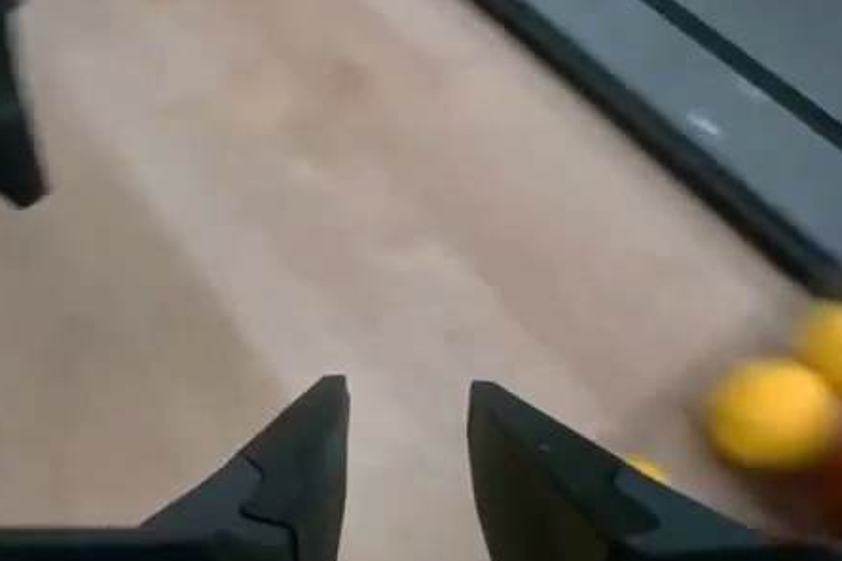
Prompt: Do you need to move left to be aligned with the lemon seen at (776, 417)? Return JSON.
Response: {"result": false}

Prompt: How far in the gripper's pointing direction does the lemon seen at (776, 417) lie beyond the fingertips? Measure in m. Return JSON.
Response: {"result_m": 0.172}

